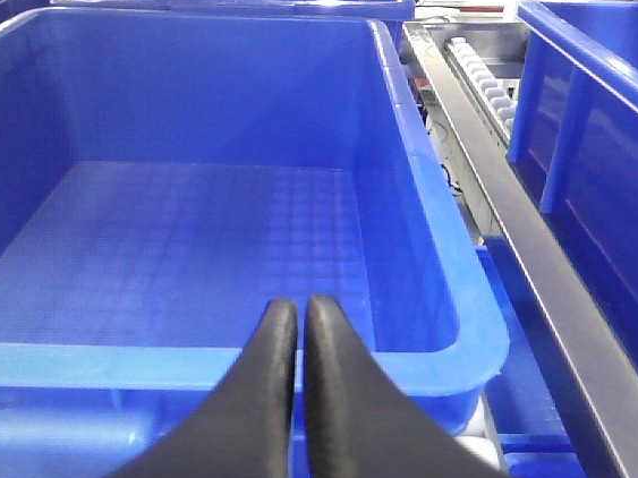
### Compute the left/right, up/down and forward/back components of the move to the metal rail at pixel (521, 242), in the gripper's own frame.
16.2 cm right, 11.2 cm down and 26.5 cm forward

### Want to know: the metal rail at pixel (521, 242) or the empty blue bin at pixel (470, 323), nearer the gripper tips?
the empty blue bin

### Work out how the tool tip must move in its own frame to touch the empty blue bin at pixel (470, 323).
5.6 cm right, 3.7 cm down and 5.7 cm forward

